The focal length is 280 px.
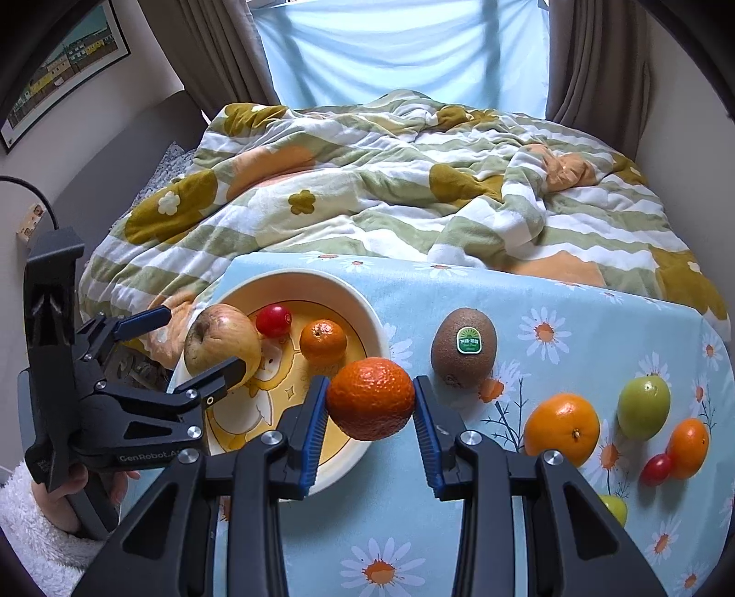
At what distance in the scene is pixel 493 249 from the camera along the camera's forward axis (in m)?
0.424

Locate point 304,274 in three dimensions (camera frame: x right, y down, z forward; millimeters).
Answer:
(-58, -36, 250)

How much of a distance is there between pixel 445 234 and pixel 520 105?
1.158m

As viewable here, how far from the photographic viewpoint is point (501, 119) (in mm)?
719

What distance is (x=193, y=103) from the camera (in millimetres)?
948

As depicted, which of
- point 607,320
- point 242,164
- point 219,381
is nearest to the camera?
point 219,381

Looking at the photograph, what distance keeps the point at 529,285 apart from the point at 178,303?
721mm

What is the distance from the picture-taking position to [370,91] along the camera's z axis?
1054 mm

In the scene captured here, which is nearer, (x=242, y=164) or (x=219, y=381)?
(x=219, y=381)

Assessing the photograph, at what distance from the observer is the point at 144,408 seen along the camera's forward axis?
4.14 inches

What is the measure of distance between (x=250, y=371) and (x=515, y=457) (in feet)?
0.658

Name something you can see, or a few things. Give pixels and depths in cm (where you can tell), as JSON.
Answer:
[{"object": "kiwi", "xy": [464, 347], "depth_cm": 19.0}, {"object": "small mandarin", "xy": [688, 448]}, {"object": "apple", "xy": [223, 342], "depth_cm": 19.1}, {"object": "green fruit", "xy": [643, 408]}, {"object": "cherry tomato", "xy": [656, 469]}, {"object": "rumpled striped blanket", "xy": [368, 184], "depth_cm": 60.4}]

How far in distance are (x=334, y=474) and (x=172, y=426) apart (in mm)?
106

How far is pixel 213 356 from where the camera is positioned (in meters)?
0.187

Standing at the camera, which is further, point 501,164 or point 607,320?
point 501,164

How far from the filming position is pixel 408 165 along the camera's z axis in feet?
1.963

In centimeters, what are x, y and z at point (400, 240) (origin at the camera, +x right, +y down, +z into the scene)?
(6.1, -13.6, 51.4)

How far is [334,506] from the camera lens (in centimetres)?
17.9
